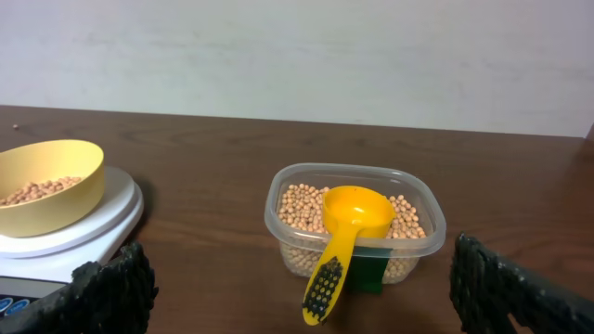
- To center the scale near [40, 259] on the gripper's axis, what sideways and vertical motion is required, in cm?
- 23.1 centimetres to the left, then 11.9 centimetres down
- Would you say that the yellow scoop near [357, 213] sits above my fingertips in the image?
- yes
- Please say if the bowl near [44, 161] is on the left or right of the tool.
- left
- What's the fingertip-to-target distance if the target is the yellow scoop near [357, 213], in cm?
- 19.9 centimetres
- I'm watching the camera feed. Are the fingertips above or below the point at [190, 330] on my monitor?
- above
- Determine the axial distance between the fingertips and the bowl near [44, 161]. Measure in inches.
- 9.0 inches
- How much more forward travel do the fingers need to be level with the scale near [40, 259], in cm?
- 13.7 centimetres
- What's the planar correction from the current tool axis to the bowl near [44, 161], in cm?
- 27.8 centimetres to the left, then 6.2 centimetres down
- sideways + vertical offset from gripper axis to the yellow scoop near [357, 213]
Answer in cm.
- 5.9 centimetres to the right, then 8.8 centimetres down
